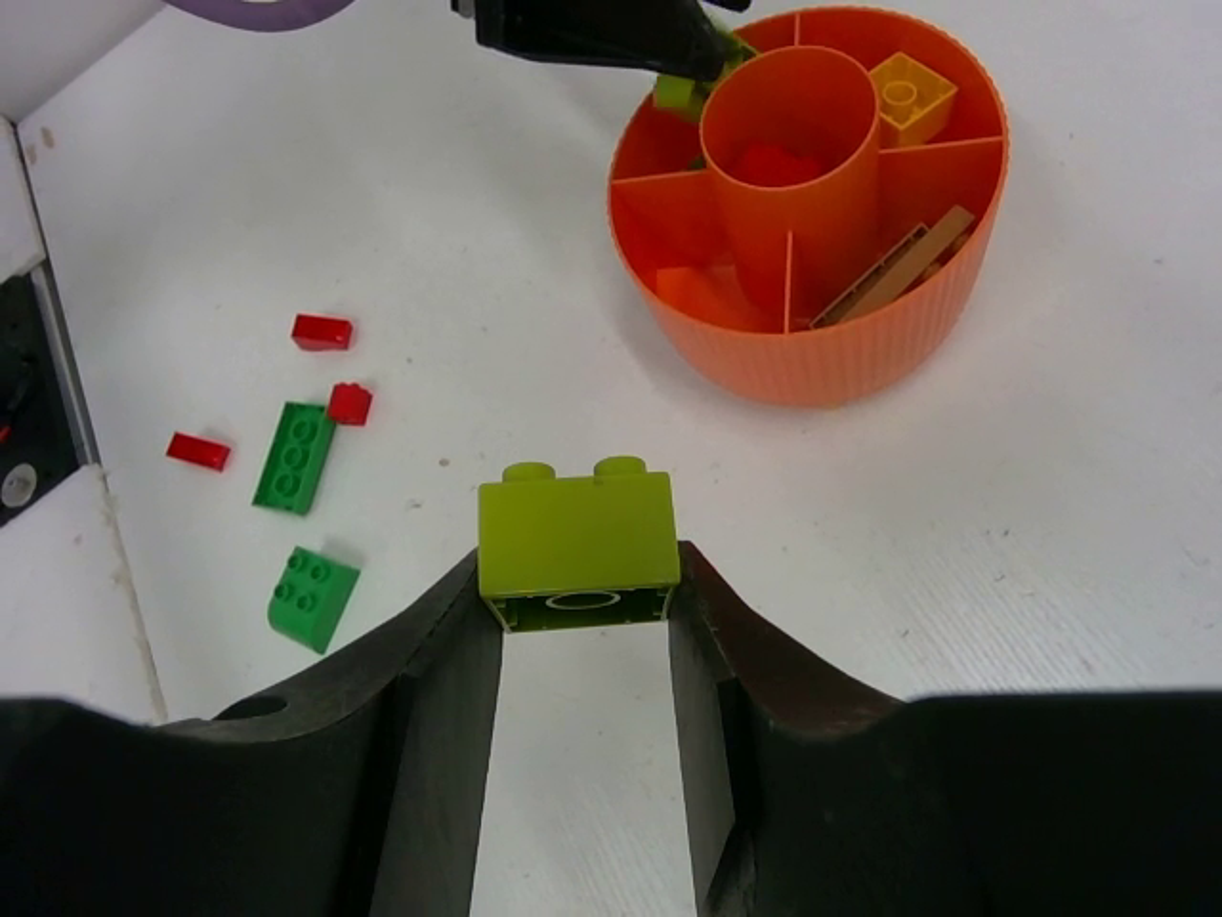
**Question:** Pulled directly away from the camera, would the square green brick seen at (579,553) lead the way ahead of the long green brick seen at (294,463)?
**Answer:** no

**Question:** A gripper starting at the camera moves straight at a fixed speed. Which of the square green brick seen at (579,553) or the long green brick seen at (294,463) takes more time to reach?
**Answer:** the long green brick

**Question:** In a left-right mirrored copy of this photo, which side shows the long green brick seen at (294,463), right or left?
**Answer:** right

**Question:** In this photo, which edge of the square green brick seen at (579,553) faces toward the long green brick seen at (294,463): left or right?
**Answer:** left

